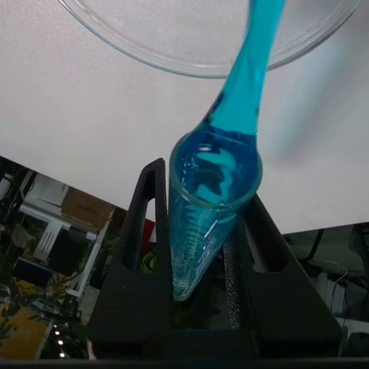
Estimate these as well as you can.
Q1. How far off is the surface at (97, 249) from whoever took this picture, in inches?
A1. around 115.2 inches

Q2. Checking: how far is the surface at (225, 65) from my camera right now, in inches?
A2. around 4.2 inches

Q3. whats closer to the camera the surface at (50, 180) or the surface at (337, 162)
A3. the surface at (337, 162)

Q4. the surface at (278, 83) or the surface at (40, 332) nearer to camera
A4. the surface at (278, 83)

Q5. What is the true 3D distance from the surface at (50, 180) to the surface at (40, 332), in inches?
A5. around 49.7 inches

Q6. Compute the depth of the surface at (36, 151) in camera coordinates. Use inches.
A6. around 14.7 inches

